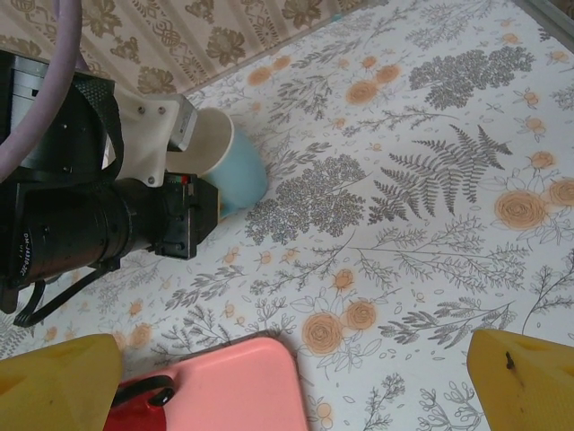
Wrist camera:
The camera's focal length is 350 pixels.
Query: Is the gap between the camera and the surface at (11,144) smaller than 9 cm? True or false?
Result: False
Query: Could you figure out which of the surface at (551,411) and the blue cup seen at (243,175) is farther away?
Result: The blue cup seen at (243,175)
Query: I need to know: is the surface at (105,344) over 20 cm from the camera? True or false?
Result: False
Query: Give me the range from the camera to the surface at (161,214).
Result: 27.3 cm
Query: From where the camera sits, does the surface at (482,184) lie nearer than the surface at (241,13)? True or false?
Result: True
